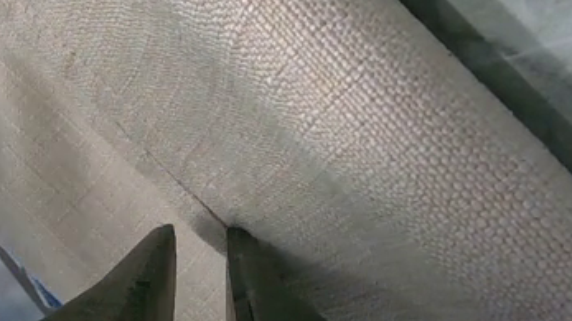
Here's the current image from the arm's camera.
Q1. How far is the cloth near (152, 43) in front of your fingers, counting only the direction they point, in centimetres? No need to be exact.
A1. 1 centimetre along the approach axis.

